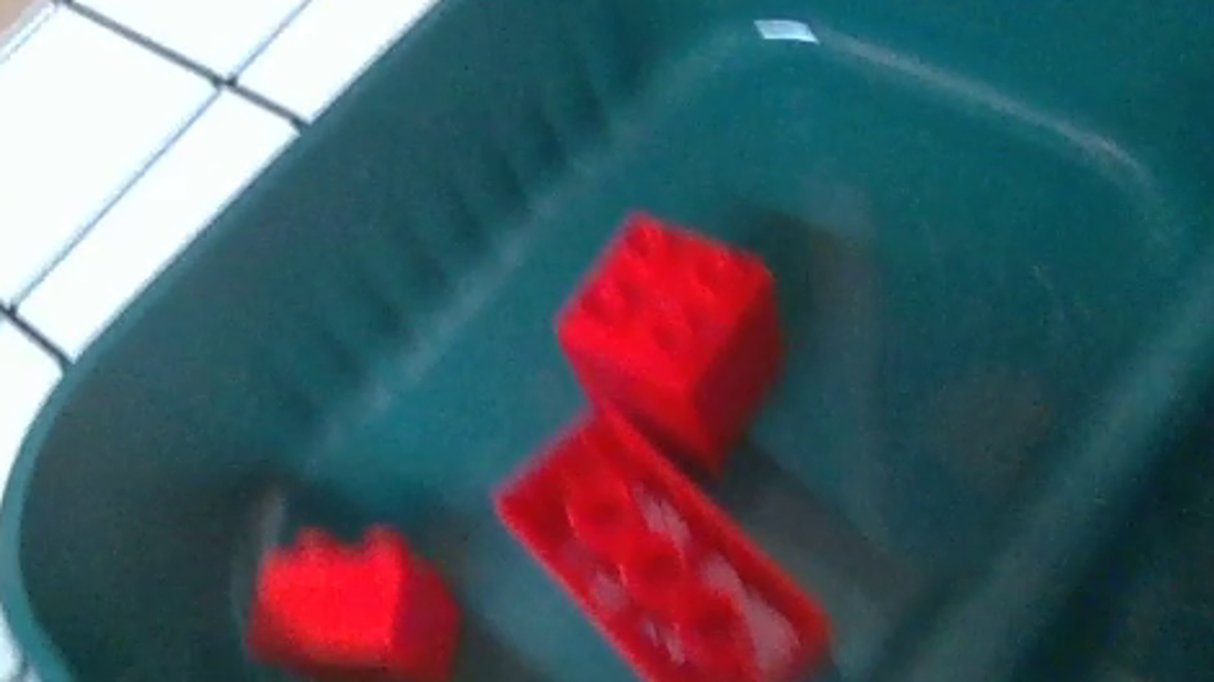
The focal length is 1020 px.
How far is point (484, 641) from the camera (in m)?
0.221
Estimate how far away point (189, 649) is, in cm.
21.5
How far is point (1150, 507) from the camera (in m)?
0.196
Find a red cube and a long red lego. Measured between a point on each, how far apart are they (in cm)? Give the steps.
Red cube: at (670, 334), depth: about 19.8 cm
Long red lego: at (716, 626), depth: about 18.6 cm
Difference across the image: about 5.5 cm
Depth difference = 19.8 - 18.6 = 1.2 cm
Distance = sqrt(difference across the image^2 + depth difference^2) = sqrt(5.5^2 + 1.2^2) = 5.6 cm
